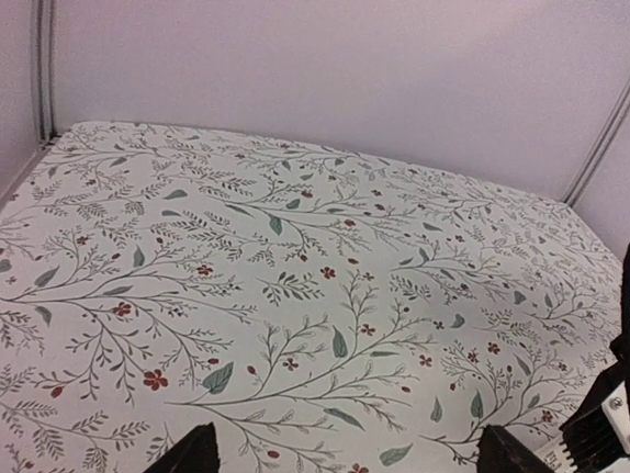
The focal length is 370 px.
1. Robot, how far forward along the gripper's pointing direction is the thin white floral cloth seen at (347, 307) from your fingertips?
Roughly 24.5 centimeters
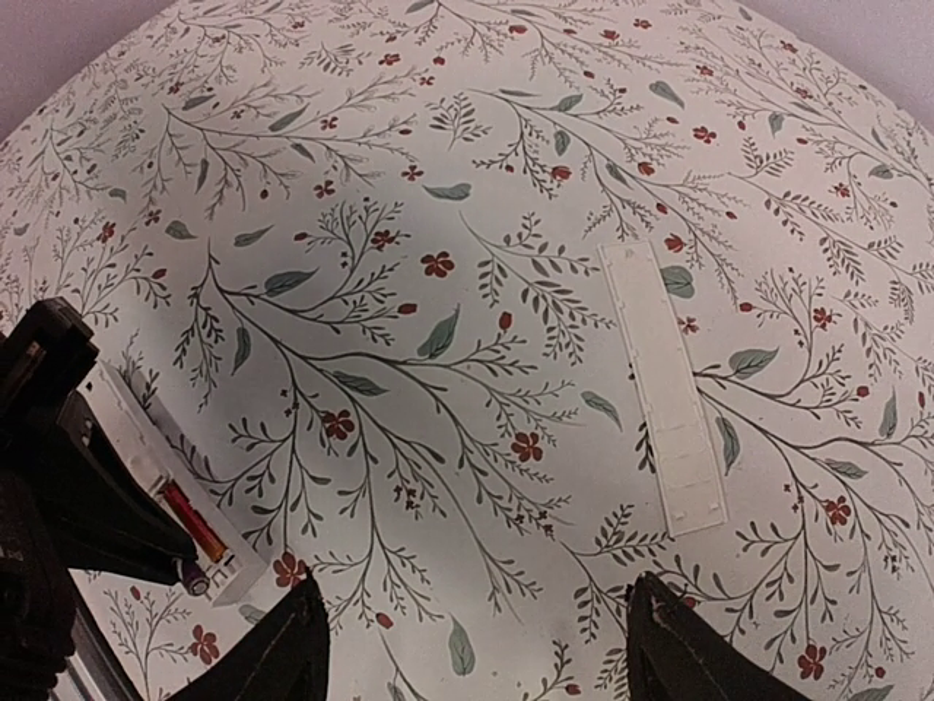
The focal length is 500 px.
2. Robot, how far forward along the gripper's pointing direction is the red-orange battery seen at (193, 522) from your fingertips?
Roughly 7.7 centimeters
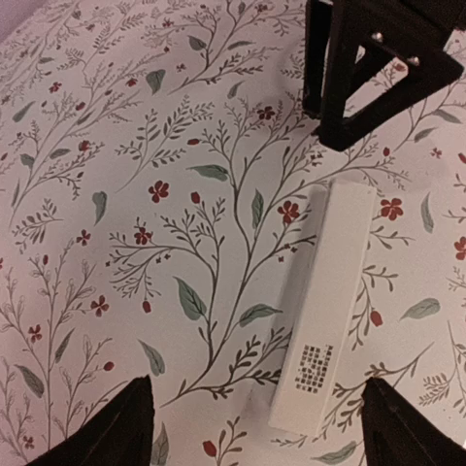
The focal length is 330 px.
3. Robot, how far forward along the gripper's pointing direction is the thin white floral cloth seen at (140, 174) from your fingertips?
Roughly 17.4 centimeters
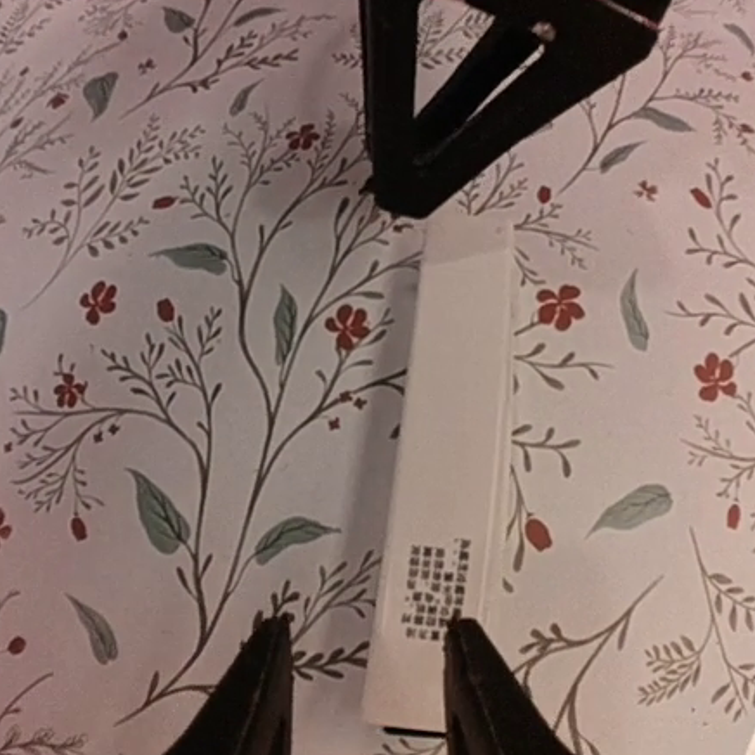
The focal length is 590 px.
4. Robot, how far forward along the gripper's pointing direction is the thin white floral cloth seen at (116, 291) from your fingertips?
Roughly 13.4 centimeters
